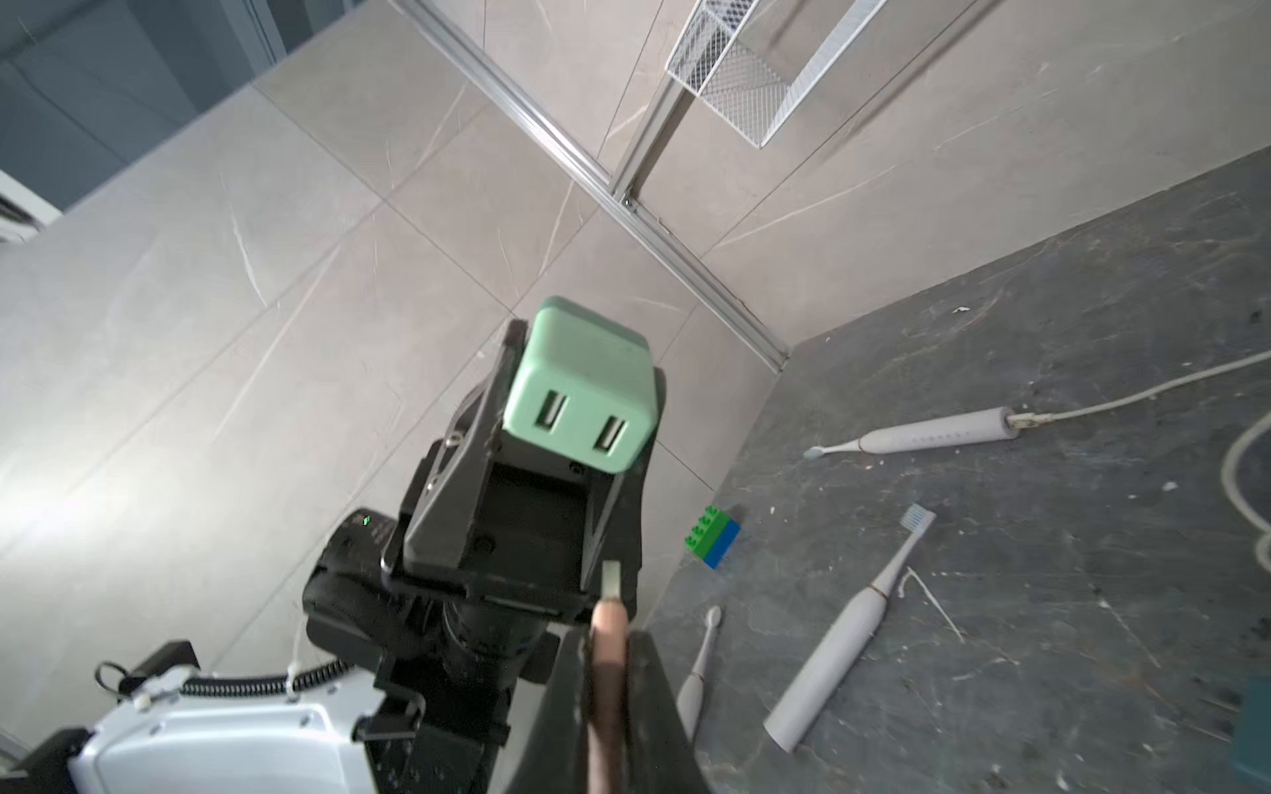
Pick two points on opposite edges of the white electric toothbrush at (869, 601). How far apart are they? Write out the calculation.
Real size: about 20.7 cm
Edges: (775, 741), (930, 512)
Size in pixels = sqrt((930 - 775)^2 + (741 - 512)^2) = 277 px
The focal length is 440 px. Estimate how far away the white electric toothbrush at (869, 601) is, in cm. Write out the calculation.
Distance = focal length * real size / size in pixels = 440 * 20.7 / 277 = 32.9 cm
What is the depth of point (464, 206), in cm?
74.1
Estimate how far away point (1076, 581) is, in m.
0.268
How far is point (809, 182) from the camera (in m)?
0.599
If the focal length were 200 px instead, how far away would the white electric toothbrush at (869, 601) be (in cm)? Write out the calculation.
Distance = focal length * real size / size in pixels = 200 * 20.7 / 277 = 14.9 cm
